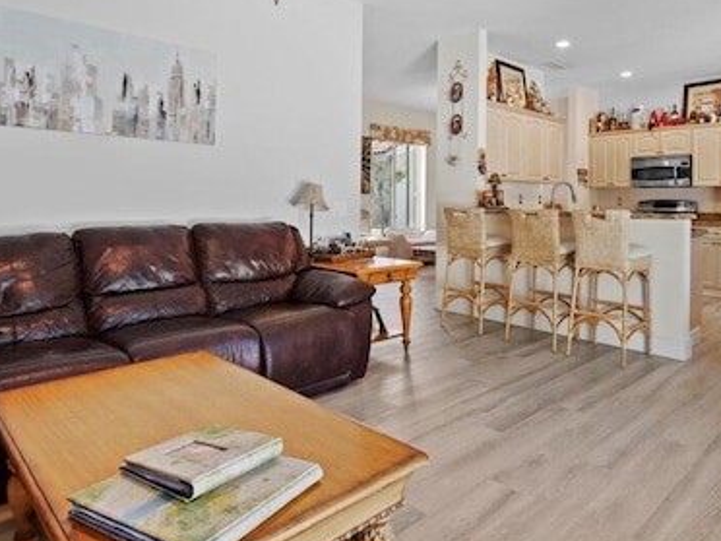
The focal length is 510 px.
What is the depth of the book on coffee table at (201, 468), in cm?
110.1
